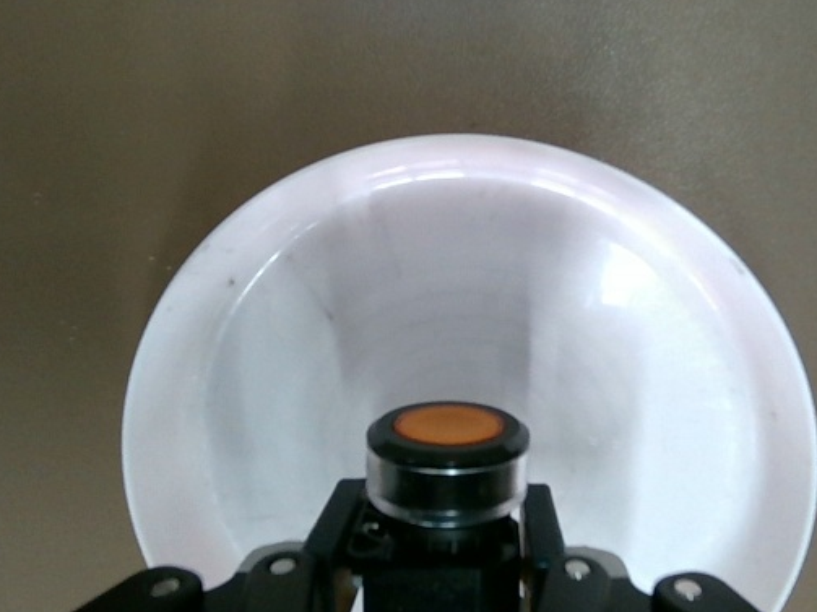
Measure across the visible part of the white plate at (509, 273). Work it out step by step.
True size: about 17.1 cm
Edge pixels: (139, 350), (806, 384)
Size in the image = sqrt((806 - 139)^2 + (384 - 350)^2) = 668 px
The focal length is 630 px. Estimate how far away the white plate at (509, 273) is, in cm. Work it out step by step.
Distance = focal length * true size / size in the image = 630 * 17.1 / 668 = 16.1 cm
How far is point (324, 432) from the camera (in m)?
0.18
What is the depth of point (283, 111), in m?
0.17
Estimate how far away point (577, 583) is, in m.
0.11
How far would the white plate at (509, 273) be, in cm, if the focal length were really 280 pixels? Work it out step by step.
Distance = focal length * true size / size in the image = 280 * 17.1 / 668 = 7.2 cm
